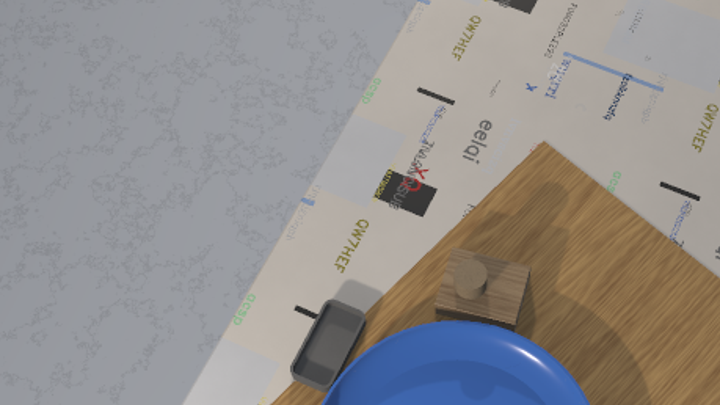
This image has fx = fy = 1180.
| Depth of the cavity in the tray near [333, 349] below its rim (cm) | 0.8 |
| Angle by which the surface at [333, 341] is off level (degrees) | 0 |
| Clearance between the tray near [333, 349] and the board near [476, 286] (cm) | 5.4 |
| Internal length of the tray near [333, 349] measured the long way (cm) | 6.3 |
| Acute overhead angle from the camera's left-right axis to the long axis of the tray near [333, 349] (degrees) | 64 |
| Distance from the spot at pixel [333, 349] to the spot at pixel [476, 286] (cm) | 12.0 |
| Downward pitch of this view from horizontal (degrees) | 62 |
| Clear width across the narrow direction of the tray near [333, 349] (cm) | 3.0 |
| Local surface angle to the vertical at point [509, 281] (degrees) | 90 |
